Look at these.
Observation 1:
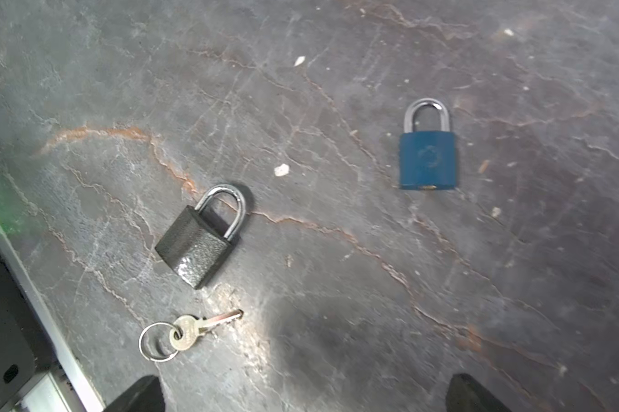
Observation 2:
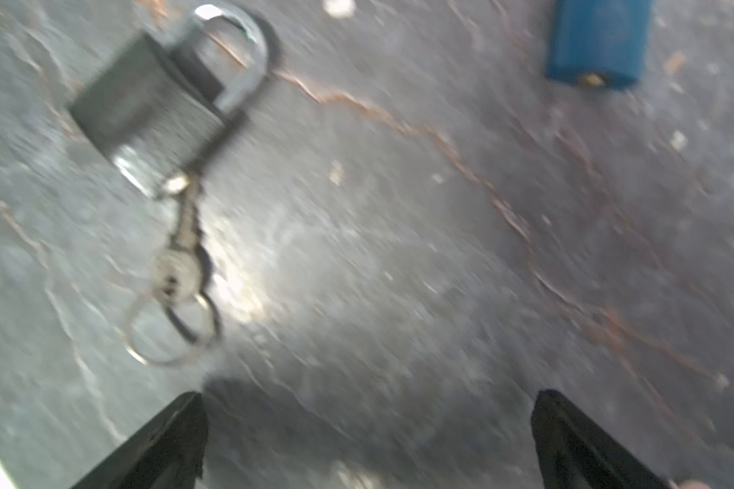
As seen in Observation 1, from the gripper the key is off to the left.
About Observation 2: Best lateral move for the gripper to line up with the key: left.
